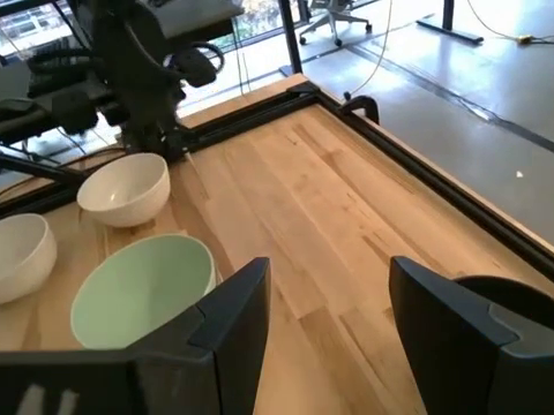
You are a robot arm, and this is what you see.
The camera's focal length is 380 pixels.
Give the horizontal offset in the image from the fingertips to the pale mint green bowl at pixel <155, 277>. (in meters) 0.195m to the left.
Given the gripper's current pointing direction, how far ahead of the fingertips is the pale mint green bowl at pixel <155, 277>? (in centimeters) 32.3cm.
